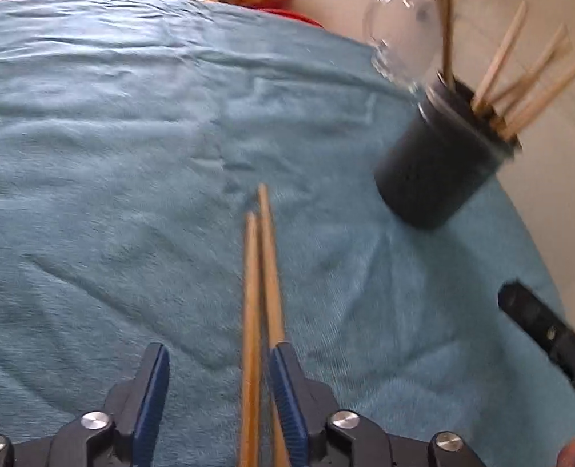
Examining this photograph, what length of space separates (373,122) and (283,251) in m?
0.216

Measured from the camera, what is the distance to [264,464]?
120 mm

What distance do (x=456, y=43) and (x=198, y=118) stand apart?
607 millimetres

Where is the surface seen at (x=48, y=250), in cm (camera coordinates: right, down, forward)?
(-10.8, 0.6, 13.3)

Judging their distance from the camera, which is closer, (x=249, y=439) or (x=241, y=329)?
(x=249, y=439)

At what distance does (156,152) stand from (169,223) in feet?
0.179

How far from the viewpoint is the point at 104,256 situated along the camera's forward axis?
14.5cm

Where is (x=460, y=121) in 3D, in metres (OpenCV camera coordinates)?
(0.113, -0.072, 0.198)

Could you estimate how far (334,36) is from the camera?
503 millimetres

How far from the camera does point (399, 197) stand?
0.831ft

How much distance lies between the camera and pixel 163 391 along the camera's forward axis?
90 millimetres

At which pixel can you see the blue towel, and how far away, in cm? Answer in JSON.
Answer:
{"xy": [24, 202], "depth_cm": 14.1}

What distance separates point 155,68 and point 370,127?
0.206 metres

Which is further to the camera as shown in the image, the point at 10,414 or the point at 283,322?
the point at 283,322

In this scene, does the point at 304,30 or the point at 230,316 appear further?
the point at 304,30

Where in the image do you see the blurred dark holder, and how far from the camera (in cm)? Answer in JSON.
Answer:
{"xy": [441, 168], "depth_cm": 22.3}

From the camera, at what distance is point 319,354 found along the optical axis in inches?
6.37

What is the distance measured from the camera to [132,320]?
13.4 cm

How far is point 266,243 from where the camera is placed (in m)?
0.186
